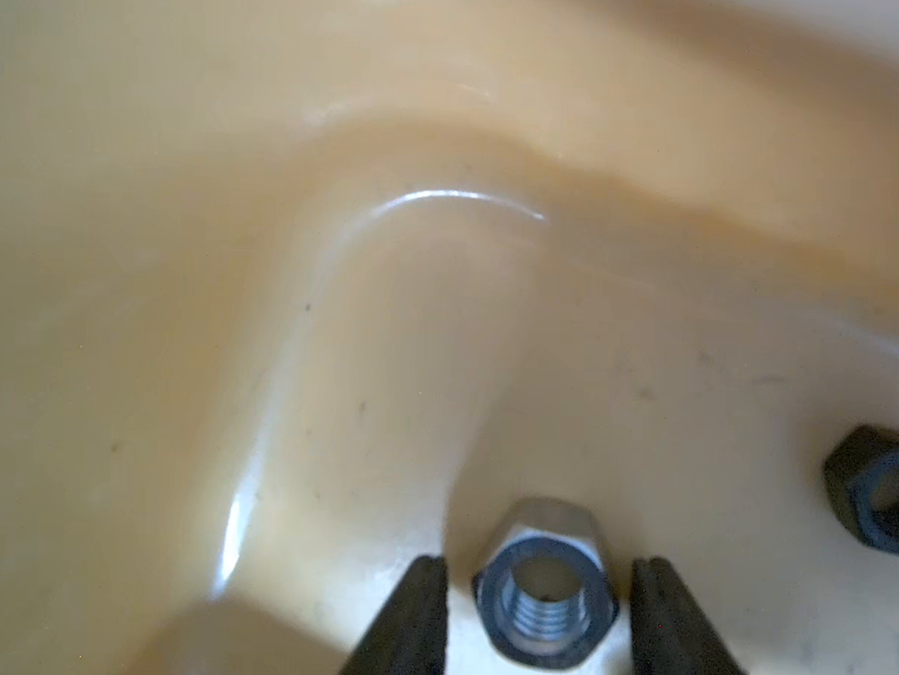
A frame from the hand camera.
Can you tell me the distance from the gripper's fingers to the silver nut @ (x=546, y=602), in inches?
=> 0.3 inches
